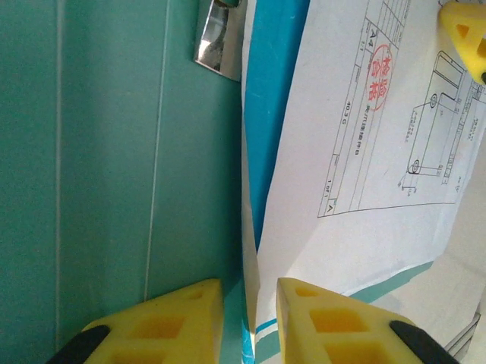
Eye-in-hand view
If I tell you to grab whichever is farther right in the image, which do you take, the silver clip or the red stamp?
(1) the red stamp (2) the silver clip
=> 1
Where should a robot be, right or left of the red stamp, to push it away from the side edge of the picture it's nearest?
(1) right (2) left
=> 1
